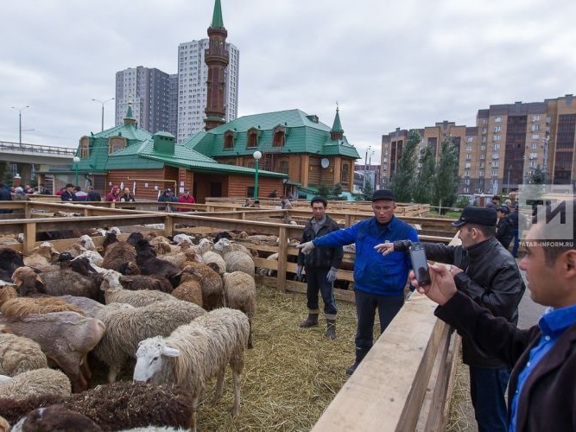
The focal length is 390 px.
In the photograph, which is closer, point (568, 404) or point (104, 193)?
point (568, 404)

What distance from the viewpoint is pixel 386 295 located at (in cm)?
426

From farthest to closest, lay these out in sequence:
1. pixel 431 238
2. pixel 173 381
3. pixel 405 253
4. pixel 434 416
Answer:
pixel 431 238 → pixel 405 253 → pixel 173 381 → pixel 434 416

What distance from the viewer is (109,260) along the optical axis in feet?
20.9

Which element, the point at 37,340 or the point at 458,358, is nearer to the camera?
the point at 37,340

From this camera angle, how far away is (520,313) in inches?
291

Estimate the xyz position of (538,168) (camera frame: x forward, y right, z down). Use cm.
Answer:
(3850, 2455, -462)

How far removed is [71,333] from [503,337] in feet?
10.8

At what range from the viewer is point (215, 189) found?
3152cm

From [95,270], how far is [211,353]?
275cm

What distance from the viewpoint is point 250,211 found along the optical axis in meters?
9.86

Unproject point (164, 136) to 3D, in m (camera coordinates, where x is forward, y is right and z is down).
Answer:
(29.66, -9.53, -6.16)

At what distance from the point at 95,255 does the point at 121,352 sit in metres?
3.20

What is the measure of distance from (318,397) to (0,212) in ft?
38.7

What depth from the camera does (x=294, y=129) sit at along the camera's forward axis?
40.7 m

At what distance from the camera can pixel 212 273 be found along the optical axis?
5474 mm

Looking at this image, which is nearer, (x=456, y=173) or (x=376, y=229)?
(x=376, y=229)

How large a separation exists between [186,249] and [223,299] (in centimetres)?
190

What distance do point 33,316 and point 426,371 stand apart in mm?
3305

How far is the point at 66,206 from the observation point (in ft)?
27.9

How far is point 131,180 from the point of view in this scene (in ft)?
93.1

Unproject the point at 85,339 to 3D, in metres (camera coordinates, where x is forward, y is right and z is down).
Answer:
(3.35, -1.77, 1.08)

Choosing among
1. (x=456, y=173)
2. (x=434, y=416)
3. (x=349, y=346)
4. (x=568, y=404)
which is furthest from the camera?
(x=456, y=173)
